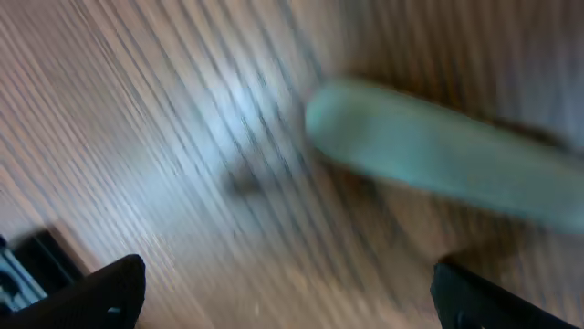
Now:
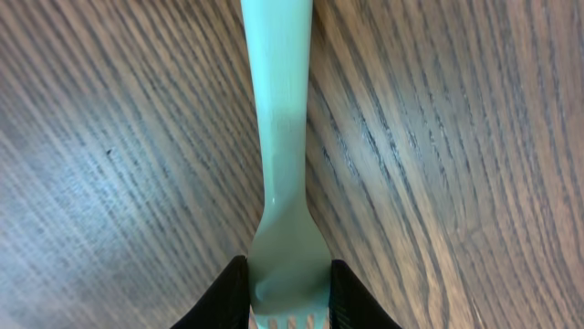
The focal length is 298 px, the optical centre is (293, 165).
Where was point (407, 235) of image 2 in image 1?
out of view
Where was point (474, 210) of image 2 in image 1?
out of view
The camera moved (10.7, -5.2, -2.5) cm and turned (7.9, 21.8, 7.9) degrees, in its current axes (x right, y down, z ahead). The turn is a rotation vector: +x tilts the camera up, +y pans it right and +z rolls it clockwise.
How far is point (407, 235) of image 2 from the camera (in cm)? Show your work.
In image 1: out of view, so can't triangulate
Depth by eye: about 11.1 cm
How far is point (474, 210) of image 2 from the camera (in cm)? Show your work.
In image 1: out of view, so can't triangulate
Depth by eye: about 10.9 cm
